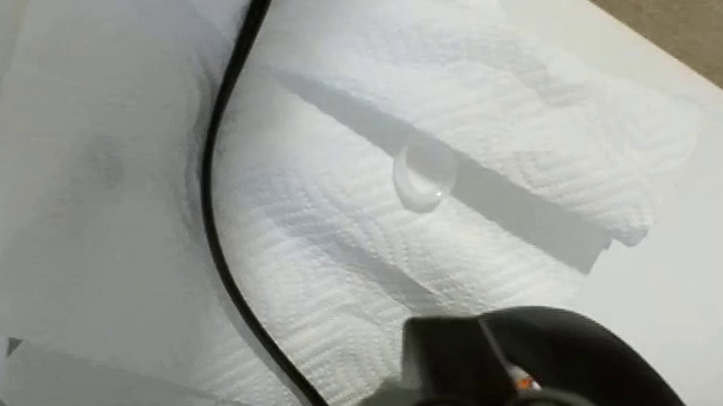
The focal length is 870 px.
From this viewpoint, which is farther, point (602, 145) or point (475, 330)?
point (602, 145)

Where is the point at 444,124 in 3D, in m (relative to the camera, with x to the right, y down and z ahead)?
(0.034, -0.033, 0.377)

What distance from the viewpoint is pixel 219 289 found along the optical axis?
1.220ft

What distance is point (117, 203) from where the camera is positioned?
34.7 centimetres

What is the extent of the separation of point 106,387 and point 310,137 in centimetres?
13.6

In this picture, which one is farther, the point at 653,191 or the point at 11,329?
the point at 653,191

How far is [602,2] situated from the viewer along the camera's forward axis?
1.423 m

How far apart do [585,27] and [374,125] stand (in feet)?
0.423

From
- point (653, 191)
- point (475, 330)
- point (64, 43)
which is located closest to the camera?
point (475, 330)

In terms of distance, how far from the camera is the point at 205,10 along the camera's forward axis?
352 millimetres

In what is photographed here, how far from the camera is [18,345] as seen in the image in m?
0.335

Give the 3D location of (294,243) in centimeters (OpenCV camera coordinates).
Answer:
(-3.0, 1.8, 38.3)

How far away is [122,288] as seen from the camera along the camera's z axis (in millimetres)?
351

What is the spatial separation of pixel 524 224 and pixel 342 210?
0.281ft

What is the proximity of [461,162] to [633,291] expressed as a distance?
0.483 feet

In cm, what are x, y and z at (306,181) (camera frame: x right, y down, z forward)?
(-2.4, -0.9, 37.4)

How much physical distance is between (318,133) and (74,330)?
0.427ft

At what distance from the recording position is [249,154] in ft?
1.203

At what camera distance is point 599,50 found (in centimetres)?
44.3

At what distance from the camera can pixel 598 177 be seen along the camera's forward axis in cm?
39.4

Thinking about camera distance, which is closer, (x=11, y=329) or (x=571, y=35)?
(x=11, y=329)

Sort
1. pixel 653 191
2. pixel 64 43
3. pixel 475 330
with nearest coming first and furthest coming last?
1. pixel 475 330
2. pixel 64 43
3. pixel 653 191

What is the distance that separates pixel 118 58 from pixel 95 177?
0.047 metres
